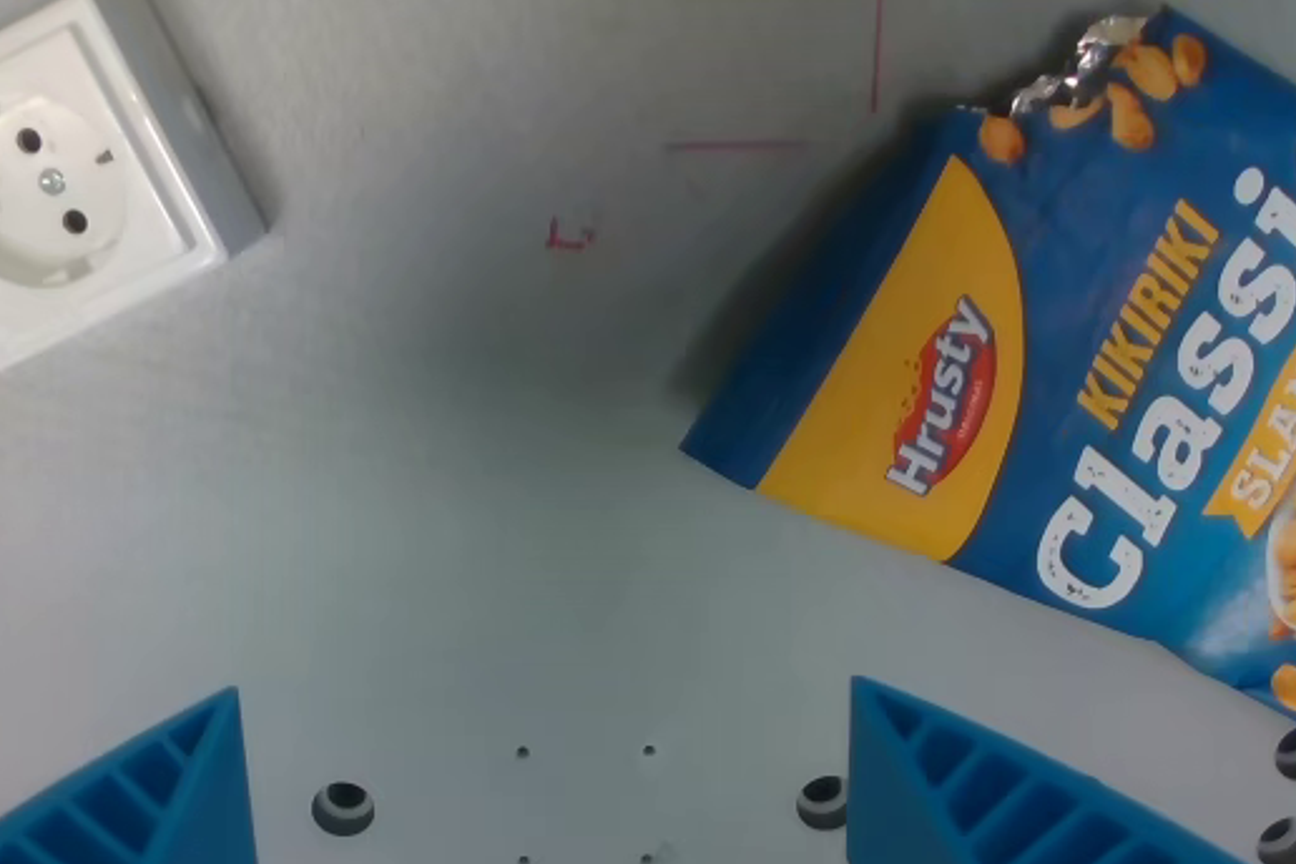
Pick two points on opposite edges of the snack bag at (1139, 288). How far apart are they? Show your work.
Physical size ~ 13.0 cm
Edges: (1007, 588), (1242, 55)
Size in pixels = sqrt((1242 - 1007)**2 + (588 - 55)**2) = 583 px
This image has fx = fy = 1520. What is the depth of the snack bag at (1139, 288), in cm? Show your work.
Distance from the camera = focal length * physical size / size in pixels = 1520 * 13.0 / 583 = 33.9 cm
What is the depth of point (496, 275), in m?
0.381
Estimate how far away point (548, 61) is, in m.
0.361
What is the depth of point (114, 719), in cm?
42.9
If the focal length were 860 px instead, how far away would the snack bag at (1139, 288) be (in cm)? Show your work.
Distance from the camera = focal length * physical size / size in pixels = 860 * 13.0 / 583 = 19.2 cm
